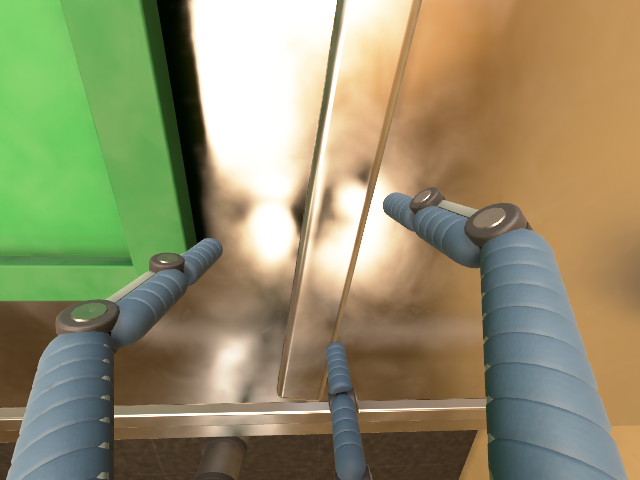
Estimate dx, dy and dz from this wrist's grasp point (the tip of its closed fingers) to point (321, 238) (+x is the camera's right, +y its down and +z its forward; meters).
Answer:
(0.005, -0.025, 0.013)

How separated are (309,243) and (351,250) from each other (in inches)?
1.33

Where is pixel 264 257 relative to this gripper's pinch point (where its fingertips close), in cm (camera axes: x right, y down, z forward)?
(-4.5, -0.8, 3.8)

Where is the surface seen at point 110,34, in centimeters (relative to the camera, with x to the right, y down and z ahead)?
(-10.9, -10.6, 11.9)

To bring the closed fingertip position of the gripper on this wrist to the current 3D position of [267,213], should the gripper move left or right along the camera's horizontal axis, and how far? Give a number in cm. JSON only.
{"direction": "left", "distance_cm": 3.9}

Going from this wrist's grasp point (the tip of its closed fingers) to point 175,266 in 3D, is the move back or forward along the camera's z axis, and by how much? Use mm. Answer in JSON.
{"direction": "back", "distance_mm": 54}

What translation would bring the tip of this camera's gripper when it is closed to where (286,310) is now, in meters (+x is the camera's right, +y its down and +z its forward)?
(-0.028, 0.045, 0.058)

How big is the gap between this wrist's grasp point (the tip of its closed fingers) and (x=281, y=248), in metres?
0.049

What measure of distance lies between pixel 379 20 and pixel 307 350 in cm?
24.9

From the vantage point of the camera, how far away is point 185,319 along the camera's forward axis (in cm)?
22.2

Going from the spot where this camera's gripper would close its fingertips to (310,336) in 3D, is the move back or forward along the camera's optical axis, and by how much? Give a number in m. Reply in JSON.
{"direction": "forward", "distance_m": 0.045}

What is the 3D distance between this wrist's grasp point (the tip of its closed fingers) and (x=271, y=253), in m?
0.055

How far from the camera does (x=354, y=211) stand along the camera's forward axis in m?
0.172

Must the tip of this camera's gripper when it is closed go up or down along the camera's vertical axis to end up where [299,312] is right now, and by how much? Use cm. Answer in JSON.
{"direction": "down", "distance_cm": 3.9}

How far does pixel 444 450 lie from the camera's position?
182.3 cm

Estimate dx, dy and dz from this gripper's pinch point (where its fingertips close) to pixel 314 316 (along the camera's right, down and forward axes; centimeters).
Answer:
(-0.1, 4.4, 3.7)

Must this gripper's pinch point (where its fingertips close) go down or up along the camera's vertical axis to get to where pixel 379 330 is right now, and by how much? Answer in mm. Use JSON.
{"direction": "down", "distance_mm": 69}

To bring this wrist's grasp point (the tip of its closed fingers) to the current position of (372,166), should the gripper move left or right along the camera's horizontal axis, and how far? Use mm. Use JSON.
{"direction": "right", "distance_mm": 41}

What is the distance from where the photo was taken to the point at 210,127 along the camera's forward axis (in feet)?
0.548

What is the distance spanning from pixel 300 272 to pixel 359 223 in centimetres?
6.2
